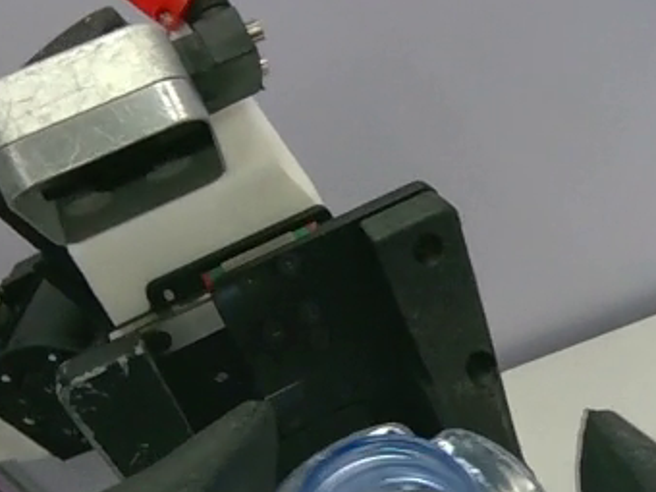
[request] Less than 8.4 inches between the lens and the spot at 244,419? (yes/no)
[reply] Yes
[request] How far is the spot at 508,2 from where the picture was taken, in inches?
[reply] 23 inches
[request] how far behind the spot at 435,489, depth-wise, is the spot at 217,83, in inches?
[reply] 2 inches
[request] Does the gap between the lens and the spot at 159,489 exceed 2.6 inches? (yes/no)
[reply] Yes
